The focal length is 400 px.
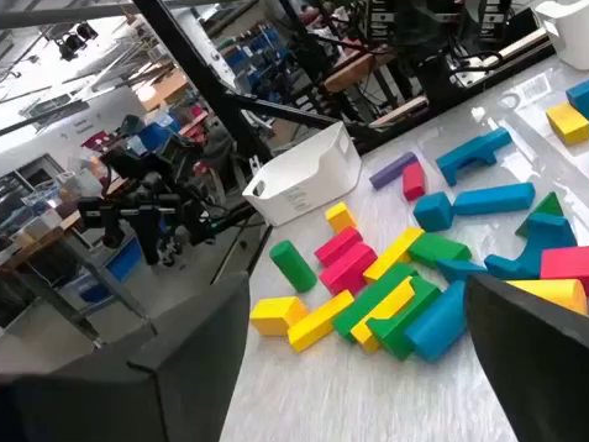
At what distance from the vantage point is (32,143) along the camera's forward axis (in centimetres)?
489.0

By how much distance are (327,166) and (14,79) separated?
5378 millimetres

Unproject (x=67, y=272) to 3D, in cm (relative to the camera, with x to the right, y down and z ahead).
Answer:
(-182.8, 41.4, 333.6)

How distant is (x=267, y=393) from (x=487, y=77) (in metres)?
0.580

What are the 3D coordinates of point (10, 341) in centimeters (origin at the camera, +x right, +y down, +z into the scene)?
(-291.1, 123.9, 426.8)

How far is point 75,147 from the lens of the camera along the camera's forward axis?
4877mm

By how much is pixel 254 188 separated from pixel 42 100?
508.4cm

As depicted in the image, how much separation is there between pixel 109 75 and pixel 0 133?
137.8cm

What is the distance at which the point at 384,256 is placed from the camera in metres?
0.408

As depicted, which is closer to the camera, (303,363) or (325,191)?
(303,363)

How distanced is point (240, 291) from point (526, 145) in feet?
1.487

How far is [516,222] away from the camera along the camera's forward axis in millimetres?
350

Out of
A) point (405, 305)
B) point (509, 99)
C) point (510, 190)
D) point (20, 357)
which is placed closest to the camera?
point (405, 305)

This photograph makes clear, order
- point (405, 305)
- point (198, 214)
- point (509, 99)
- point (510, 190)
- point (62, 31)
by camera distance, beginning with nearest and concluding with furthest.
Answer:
point (405, 305)
point (510, 190)
point (509, 99)
point (198, 214)
point (62, 31)

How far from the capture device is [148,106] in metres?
4.869

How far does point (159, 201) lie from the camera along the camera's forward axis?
0.926 m

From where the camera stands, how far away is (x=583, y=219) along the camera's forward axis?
0.999 feet

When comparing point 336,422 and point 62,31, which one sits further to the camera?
point 62,31

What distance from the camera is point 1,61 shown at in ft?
14.914

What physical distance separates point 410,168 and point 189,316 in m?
0.515

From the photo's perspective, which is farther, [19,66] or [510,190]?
[19,66]

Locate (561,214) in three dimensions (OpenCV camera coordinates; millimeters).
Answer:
(220, -6, 317)

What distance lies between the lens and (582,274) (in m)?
0.246
